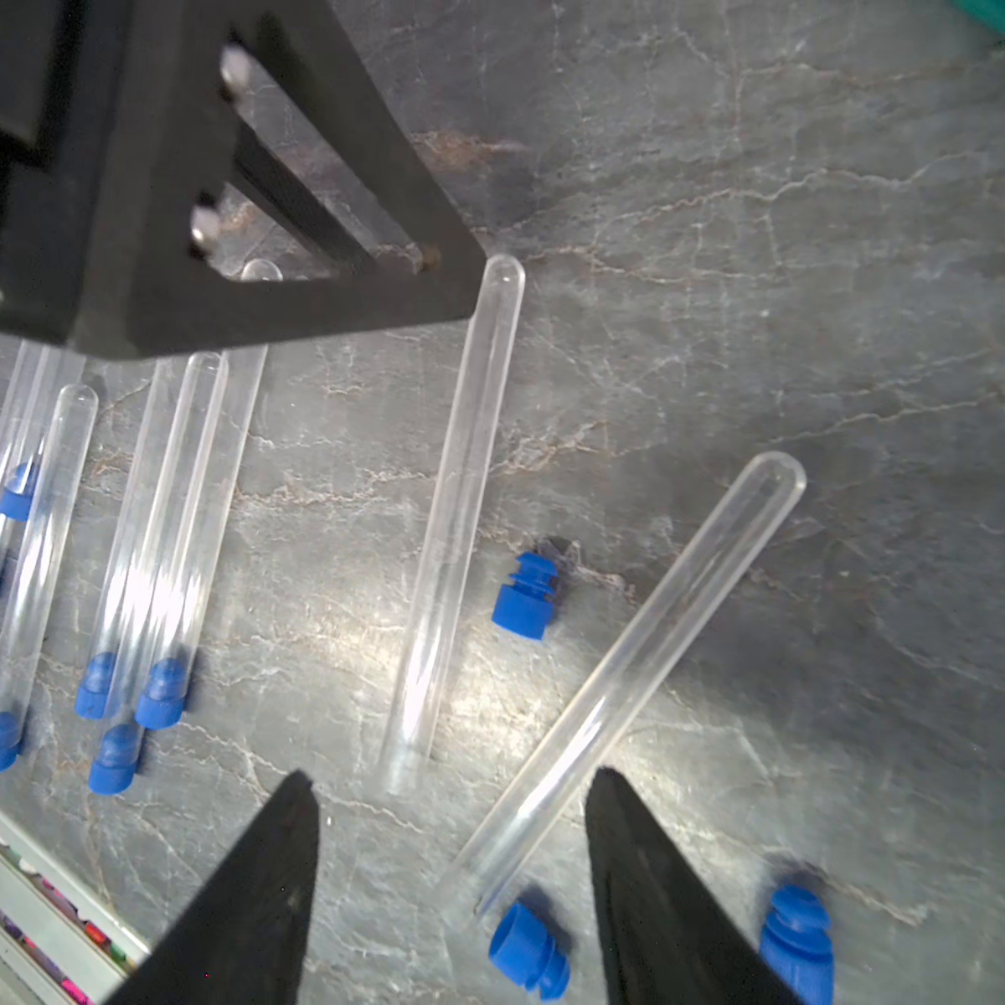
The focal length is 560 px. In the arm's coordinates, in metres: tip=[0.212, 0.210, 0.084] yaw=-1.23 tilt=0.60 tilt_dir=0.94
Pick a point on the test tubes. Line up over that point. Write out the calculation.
Test tubes: pixel (457, 523)
Spot straight below the gripper: (544, 681)
Gap right in the picture ~ -0.027 m
Gap up in the picture ~ 0.044 m
Picture right, in the arm's axes = (cos(yaw), sin(yaw)) = (cos(-1.23), sin(-1.23)) = (0.334, -0.942)
Picture up, in the arm's axes = (-sin(yaw), cos(yaw)) = (0.942, 0.334)
Move = gap right * picture right + gap up * picture up = -0.027 * (0.334, -0.942) + 0.044 * (0.942, 0.334) = (0.032, 0.040) m
Goal = tip + move = (0.212, 0.210) + (0.032, 0.040) = (0.244, 0.250) m
Distance to move = sqrt(0.032**2 + 0.040**2) = 0.051 m
Already lined up (within 0.02 m)? 0.051 >= 0.02, so no
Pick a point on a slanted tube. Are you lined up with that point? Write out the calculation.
Slanted tube: pixel (632, 687)
Spot straight below the gripper: (544, 681)
Gap right in the picture ~ 0.024 m
Gap up in the picture ~ 0.002 m
Picture right, in the arm's axes = (cos(yaw), sin(yaw)) = (cos(-1.23), sin(-1.23)) = (0.334, -0.942)
Picture up, in the arm's axes = (-sin(yaw), cos(yaw)) = (0.942, 0.334)
Move = gap right * picture right + gap up * picture up = 0.024 * (0.334, -0.942) + 0.002 * (0.942, 0.334) = (0.010, -0.022) m
Goal = tip + move = (0.212, 0.210) + (0.010, -0.022) = (0.222, 0.188) m
Distance to move = sqrt(0.010**2 + (-0.022)**2) = 0.024 m
Lined up (within 0.02 m)? 0.024 >= 0.02, so no
